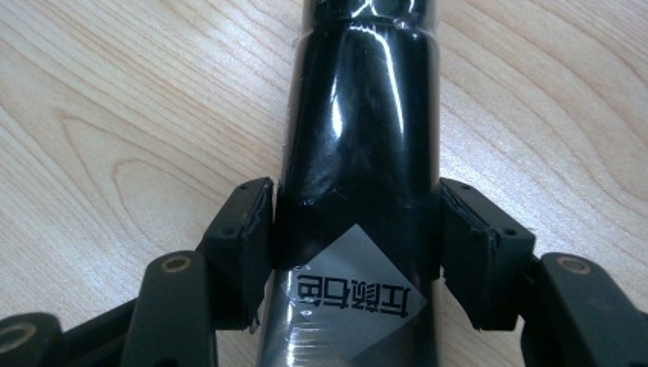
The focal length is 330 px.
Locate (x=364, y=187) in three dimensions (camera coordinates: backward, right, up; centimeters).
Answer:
(-7.6, 0.9, -0.1)

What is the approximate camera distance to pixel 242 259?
6.7 centimetres

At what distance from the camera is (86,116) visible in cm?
12.1

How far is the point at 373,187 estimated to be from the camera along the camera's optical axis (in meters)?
0.076

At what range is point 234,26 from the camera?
0.121 m

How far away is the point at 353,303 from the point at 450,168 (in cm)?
6.0

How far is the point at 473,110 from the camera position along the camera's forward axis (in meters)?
0.113

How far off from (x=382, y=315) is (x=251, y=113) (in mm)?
79

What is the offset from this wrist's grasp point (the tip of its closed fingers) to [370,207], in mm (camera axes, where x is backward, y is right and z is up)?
(36, 2, 1)

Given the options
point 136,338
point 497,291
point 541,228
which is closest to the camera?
point 136,338

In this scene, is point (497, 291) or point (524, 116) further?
point (524, 116)

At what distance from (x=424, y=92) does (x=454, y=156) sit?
0.041m

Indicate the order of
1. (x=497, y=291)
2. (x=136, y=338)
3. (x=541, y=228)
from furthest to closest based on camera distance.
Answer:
(x=541, y=228)
(x=497, y=291)
(x=136, y=338)

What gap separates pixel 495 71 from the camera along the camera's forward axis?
0.374ft

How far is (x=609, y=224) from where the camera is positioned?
0.108m

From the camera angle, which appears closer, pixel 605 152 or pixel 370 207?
pixel 370 207

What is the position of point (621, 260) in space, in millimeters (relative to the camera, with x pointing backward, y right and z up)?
(-107, 96, -25)

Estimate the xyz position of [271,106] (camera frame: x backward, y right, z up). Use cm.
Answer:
(-11.7, -1.8, 2.7)

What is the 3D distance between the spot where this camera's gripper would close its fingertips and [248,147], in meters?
0.040

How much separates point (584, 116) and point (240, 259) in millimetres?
120

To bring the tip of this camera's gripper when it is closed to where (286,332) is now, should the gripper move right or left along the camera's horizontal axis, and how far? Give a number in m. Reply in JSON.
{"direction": "left", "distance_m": 0.017}

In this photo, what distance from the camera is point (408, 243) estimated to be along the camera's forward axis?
76mm

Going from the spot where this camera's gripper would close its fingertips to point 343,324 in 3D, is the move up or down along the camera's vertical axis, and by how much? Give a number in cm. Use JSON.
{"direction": "down", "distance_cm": 2.6}

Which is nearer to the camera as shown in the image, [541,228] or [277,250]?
[277,250]

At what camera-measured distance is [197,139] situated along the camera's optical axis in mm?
118

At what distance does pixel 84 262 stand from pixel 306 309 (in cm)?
8.9

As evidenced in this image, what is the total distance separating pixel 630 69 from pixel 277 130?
0.399 ft
